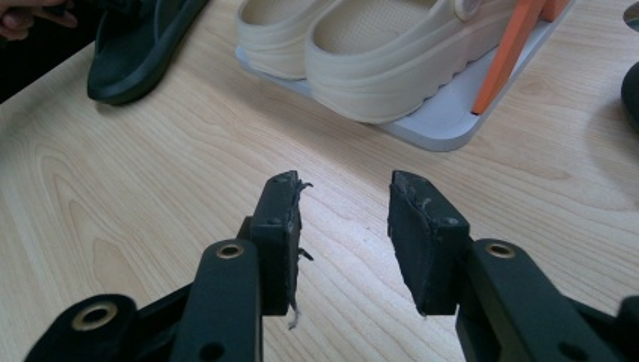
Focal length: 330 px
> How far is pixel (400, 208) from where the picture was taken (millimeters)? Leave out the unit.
96
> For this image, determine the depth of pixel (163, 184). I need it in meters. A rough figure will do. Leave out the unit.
0.26
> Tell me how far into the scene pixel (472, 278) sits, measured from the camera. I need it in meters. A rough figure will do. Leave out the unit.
0.07
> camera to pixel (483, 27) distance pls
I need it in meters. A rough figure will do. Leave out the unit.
0.22
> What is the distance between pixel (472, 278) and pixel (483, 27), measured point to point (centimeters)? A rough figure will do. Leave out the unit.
21
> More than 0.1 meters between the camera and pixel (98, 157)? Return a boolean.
true
